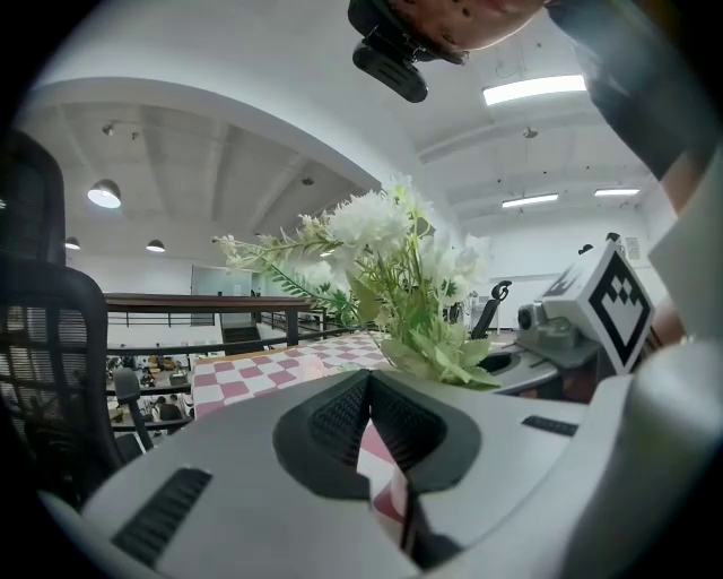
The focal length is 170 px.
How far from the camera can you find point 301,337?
94.8cm

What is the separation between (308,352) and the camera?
67.6 centimetres

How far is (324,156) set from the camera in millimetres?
1217
